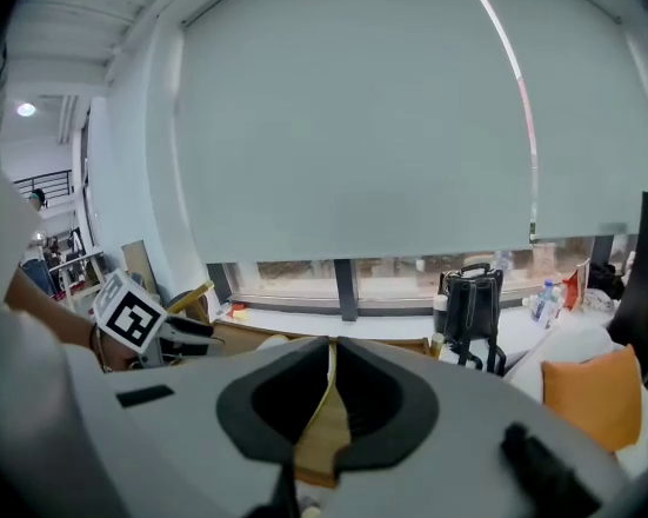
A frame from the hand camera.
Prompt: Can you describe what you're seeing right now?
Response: I see a bright room with large pale blinds pulled most of the way down over the windows, a black bag near the sill, an orange cushion on the right, and a black-and-white square marker on a device at the left.

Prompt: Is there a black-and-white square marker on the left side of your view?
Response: Yes, there is.

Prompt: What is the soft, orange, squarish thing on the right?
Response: A cushion

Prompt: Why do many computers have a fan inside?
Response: The fan moves air through the computer to keep its parts from overheating.

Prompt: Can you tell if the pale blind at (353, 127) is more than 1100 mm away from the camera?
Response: nope

